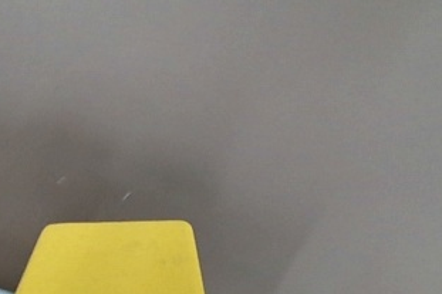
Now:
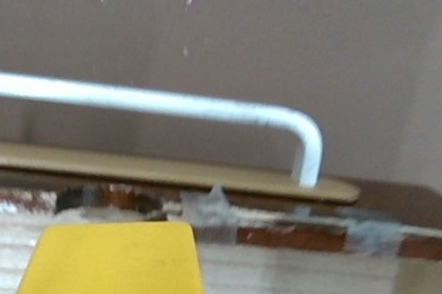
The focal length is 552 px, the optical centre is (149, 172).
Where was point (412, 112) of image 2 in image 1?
out of view
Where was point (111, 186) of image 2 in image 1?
out of view
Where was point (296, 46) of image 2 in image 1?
[196, 240]
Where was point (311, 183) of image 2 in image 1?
out of view
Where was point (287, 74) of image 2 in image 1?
hidden
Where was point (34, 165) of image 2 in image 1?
out of view
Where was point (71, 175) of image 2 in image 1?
out of view
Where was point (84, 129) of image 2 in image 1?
[23, 264]
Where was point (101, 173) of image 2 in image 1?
out of view
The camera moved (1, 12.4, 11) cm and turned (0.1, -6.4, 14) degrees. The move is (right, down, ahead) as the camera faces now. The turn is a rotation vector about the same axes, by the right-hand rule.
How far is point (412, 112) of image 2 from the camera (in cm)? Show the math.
In image 1: out of view, so can't triangulate
Depth by eye ≈ 37.8 cm
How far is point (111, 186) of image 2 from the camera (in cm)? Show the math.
In image 1: out of view, so can't triangulate
Depth by eye ≈ 20.3 cm
